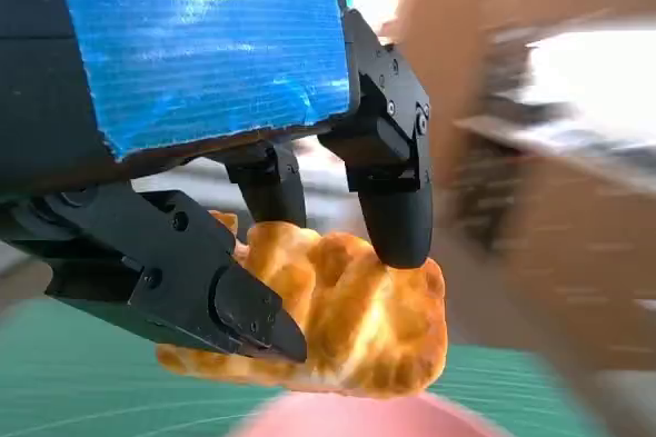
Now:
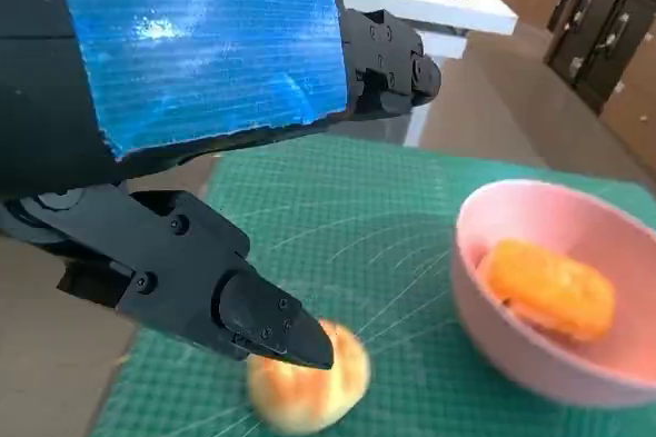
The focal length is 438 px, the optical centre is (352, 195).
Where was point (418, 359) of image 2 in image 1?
out of view
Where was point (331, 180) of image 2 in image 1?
[138, 372]
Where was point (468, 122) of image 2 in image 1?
hidden
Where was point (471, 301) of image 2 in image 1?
out of view
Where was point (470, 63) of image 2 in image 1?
hidden
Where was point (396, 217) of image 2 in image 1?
[216, 422]
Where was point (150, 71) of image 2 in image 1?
on the gripper
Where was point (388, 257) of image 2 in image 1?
out of view
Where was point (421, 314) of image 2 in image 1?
out of view
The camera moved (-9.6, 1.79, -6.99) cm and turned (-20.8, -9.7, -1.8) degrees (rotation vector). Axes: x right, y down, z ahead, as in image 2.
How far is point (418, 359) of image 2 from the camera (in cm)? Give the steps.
Same point in image 1: out of view, so can't triangulate
Depth ≈ 34.0 cm
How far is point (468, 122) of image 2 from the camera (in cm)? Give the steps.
Same point in image 1: hidden, so can't triangulate
Depth ≈ 228.4 cm
